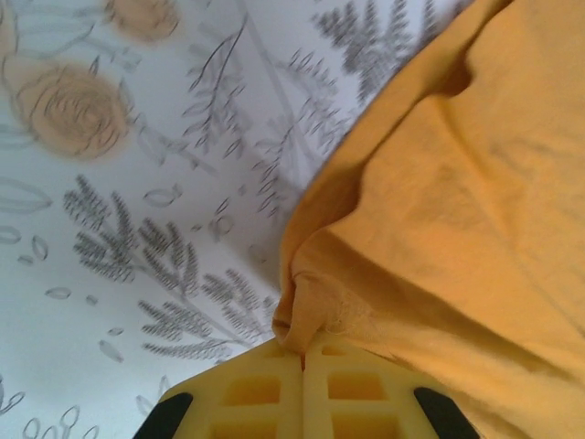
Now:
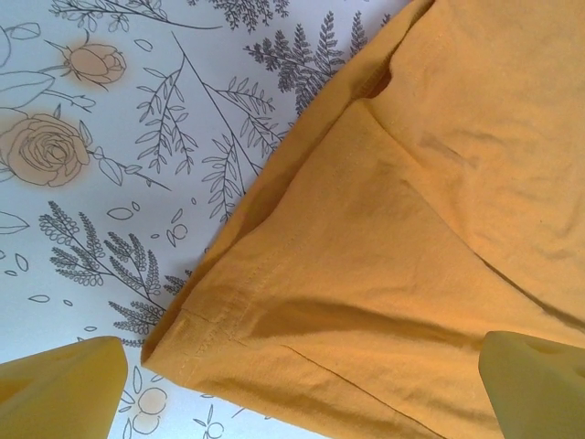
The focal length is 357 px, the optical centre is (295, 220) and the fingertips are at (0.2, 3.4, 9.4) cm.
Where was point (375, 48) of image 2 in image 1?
[447, 40]
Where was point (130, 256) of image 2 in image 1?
[167, 249]
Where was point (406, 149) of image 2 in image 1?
[468, 154]
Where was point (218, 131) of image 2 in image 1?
[274, 111]
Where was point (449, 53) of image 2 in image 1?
[520, 54]
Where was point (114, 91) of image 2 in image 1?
[163, 50]
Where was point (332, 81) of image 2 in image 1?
[399, 69]
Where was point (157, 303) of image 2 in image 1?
[193, 306]
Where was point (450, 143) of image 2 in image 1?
[510, 151]
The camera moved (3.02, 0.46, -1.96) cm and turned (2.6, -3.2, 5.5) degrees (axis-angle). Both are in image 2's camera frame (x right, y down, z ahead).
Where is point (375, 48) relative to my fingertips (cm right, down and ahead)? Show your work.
In image 1: (447, 40)
Lens distortion: small
With the camera's turn undone = (447, 40) rotated by (-2.6, 3.2, -5.5) degrees = (450, 41)
Disparity in x = 450 - 375 = 75 px
Pixels from centre = 450 - 295 = 155 px
Depth = (focal length · move right - pixels from centre · move ahead) / disparity = (357 · 3.02 - 155 · (-1.96)) / 75 = (1078.14 - (-303.8)) / 75 = 1381.94 / 75 = 18.4 cm
Right of the camera = (x - centre x) · depth / focal length = (375 - 295) · 18.4 / 357 = 4.1 cm
Down from the camera = (y - centre y) · depth / focal length = (48 - 220) · 18.4 / 357 = -8.9 cm
Offset = (right, down, depth) - fingertips = (4.1, -8.9, 18.4) - (0.2, 3.4, 9.4) = (3.9, -12.3, 9.0) cm
Is that point where the fingertips would close? no
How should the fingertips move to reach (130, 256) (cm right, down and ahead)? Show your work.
In image 1: (167, 249)
Lens distortion: small
With the camera's turn undone = (167, 249) rotated by (-2.6, 3.2, -5.5) degrees = (192, 276)
Disparity in x = 192 - 130 = 62 px
Pixels from centre = 192 - 295 = -103 px
Depth = (focal length · move right - pixels from centre · move ahead) / disparity = (357 · 3.02 - (-103) · (-1.96)) / 62 = (1078.14 - 201.88) / 62 = 876.26 / 62 = 14.1 cm
Right of the camera = (x - centre x) · depth / focal length = (130 - 295) · 14.1 / 357 = -6.5 cm
Down from the camera = (y - centre y) · depth / focal length = (256 - 220) · 14.1 / 357 = 1.4 cm
Offset = (right, down, depth) - fingertips = (-6.5, 1.4, 14.1) - (0.2, 3.4, 9.4) = (-6.7, -2.0, 4.7) cm
Is that point where the fingertips would close? no
